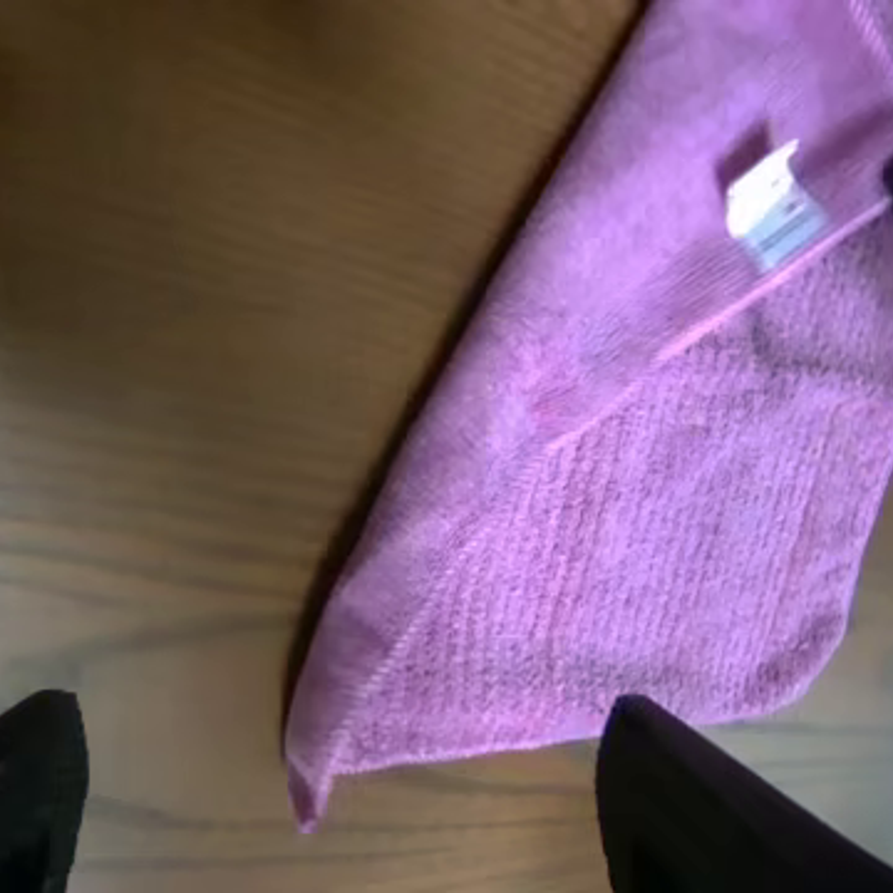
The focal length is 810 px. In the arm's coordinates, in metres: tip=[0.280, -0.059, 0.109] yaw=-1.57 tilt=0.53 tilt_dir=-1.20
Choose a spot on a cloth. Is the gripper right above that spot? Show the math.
Cloth: at (621, 522)
Going straight down, the gripper lands at: (94, 468)
Offset right in the image: about 0.180 m
Offset up in the image: about -0.043 m
Image right, in the arm's axes = (cos(yaw), sin(yaw)) = (cos(-1.57), sin(-1.57)) = (0.001, -1.000)
Image up, in the arm's axes = (-sin(yaw), cos(yaw)) = (1.000, 0.001)
Move = offset right * image right + offset up * image up = 0.180 * (0.001, -1.000) + (-0.043) * (1.000, 0.001) = (-0.043, -0.180) m
New position = tip + move = (0.280, -0.059) + (-0.043, -0.180) = (0.237, -0.239) m
Length of the move = sqrt((-0.043)^2 + (-0.180)^2) = 0.185 m
Lined up (within 0.02 m)? 0.185 >= 0.02, so no
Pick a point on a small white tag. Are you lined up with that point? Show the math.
Small white tag: at (777, 222)
Going straight down, the gripper lands at: (94, 468)
Offset right in the image: about 0.216 m
Offset up in the image: about 0.060 m
Image right, in the arm's axes = (cos(yaw), sin(yaw)) = (cos(-1.57), sin(-1.57)) = (0.001, -1.000)
Image up, in the arm's axes = (-sin(yaw), cos(yaw)) = (1.000, 0.001)
Move = offset right * image right + offset up * image up = 0.216 * (0.001, -1.000) + 0.060 * (1.000, 0.001) = (0.060, -0.216) m
New position = tip + move = (0.280, -0.059) + (0.060, -0.216) = (0.340, -0.275) m
Length of the move = sqrt(0.060^2 + (-0.216)^2) = 0.224 m
Lined up (within 0.02 m)? 0.224 >= 0.02, so no
